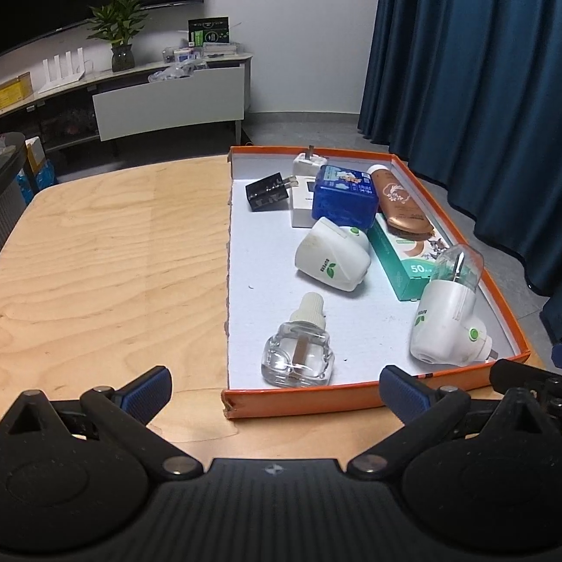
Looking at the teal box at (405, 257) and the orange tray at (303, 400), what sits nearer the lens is the orange tray.
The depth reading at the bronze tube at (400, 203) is 31.4 centimeters.
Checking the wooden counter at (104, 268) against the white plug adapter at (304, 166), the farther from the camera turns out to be the white plug adapter.
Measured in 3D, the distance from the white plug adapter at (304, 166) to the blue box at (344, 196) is 13.2 centimeters.
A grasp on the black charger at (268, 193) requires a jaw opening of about 4.6 centimeters.
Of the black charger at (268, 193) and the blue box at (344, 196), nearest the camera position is the blue box.
